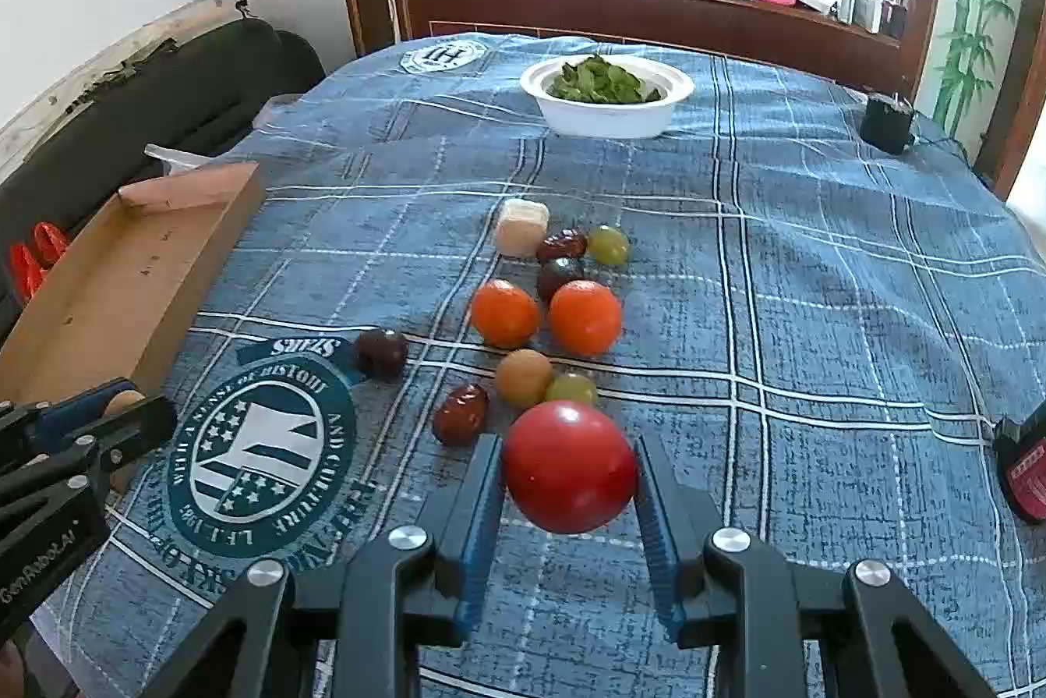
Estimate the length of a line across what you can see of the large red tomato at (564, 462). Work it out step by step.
Real size ~ 3.3 cm
Edges: (531, 408), (603, 525)
Size in pixels = sqrt((603 - 531)**2 + (525 - 408)**2) = 137 px
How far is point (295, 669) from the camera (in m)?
0.051
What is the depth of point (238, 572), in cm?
15.3
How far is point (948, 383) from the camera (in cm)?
20.7
